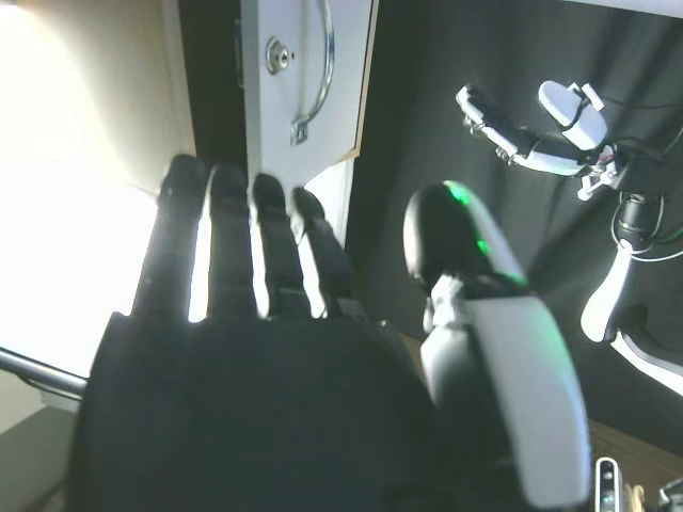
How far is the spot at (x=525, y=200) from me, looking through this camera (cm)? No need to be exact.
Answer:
93cm
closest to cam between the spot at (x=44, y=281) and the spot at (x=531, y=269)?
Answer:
The spot at (x=44, y=281)
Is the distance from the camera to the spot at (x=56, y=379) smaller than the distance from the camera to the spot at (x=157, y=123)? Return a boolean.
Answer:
False
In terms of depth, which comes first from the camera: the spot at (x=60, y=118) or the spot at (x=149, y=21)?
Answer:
The spot at (x=149, y=21)
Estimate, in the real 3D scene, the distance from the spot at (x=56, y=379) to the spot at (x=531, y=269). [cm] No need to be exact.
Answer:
105cm
